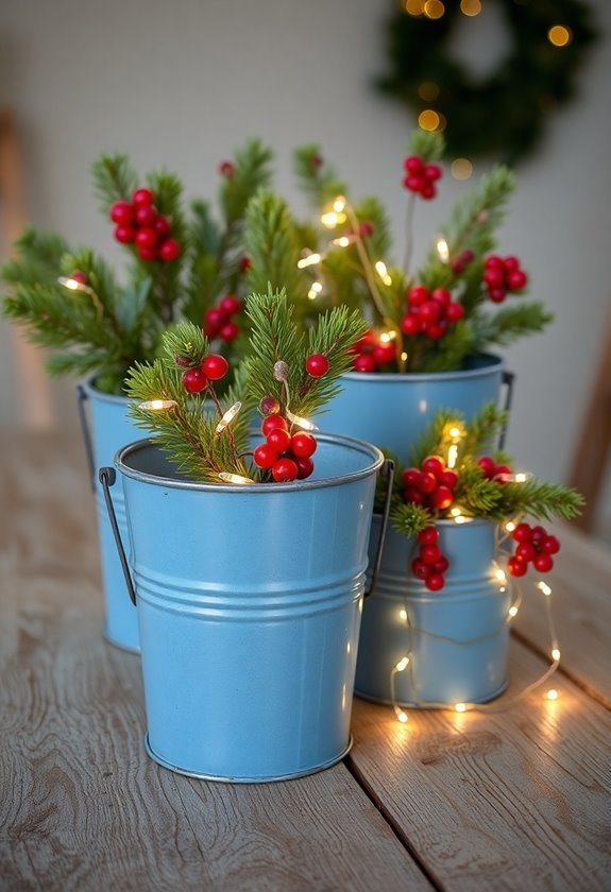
Based on this photo, what's the distance between the bucket rim at pixel (254,486) and the red berry cluster at pixel (143,227)?
a: 10 in
b: 5 in
-> a
Camera distance of the bucket rim at pixel (254,486)?
a: 15 in
b: 27 in
-> b
At what distance from the camera does the blue metal bucket at pixel (250,611) appear?
a: 190 in
b: 28 in
c: 101 in
d: 54 in
-> b
how far away is the red berry cluster at pixel (143,227) from the camera in this shot
a: 35 in
b: 55 in
-> a
Please report the distance between the lens and the holiday greenery arrangement at pixel (384,288).
a: 36 in
b: 8 in
c: 16 in
-> a
